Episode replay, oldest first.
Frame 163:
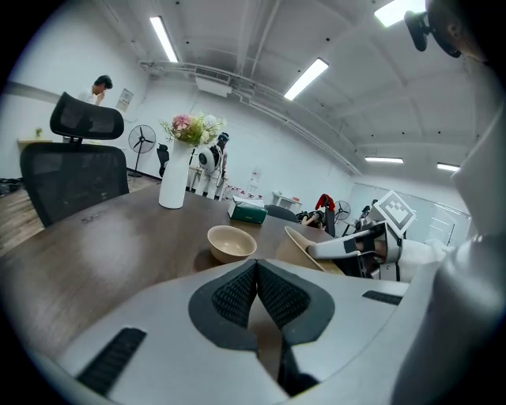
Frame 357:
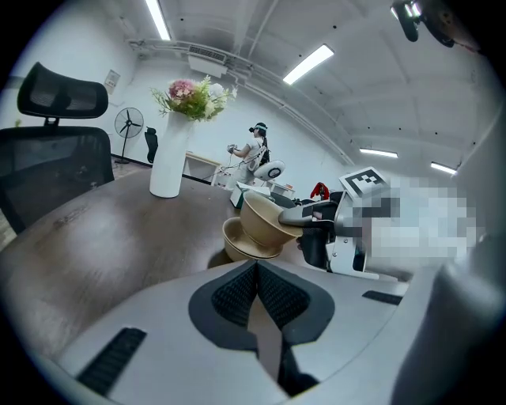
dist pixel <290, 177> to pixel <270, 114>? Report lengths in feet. 6.3 ft.
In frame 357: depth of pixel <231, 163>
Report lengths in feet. 10.1 ft.
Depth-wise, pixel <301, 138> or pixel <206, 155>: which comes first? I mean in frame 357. Pixel <206, 155>.
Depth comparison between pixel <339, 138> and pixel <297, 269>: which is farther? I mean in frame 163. Pixel <339, 138>.
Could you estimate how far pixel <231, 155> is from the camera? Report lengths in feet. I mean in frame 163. 10.2 ft.
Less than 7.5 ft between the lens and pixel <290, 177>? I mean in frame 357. No.
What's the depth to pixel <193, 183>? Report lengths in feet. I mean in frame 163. 10.0 ft.
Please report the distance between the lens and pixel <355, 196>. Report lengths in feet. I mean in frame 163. 12.6 ft.
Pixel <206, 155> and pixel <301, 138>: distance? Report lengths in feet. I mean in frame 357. 9.4 ft.
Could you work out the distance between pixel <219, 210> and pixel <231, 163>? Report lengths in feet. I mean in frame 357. 9.6 ft.
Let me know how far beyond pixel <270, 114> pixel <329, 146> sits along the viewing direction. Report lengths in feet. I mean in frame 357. 2.0 ft.
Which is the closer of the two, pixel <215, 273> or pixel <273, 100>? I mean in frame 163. Pixel <215, 273>.
